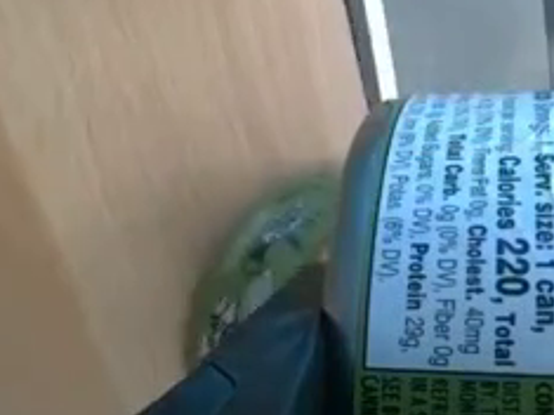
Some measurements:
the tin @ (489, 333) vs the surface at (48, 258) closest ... the tin @ (489, 333)
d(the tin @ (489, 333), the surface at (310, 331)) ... 19 millimeters
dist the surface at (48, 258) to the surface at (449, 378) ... 101 millimeters
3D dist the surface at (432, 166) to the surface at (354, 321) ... 23 millimeters
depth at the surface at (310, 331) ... 83 millimeters
